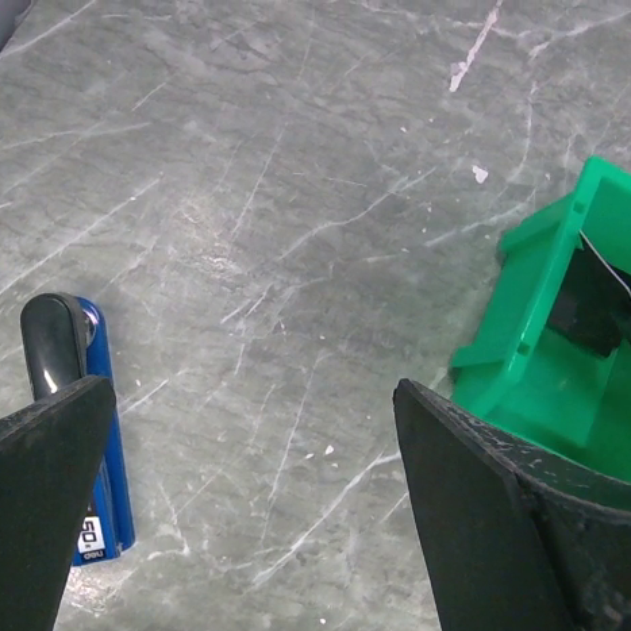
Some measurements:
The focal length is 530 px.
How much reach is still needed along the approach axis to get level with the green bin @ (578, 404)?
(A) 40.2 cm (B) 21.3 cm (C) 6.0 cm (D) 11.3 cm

(D) 11.3 cm

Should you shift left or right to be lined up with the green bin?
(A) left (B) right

(B) right

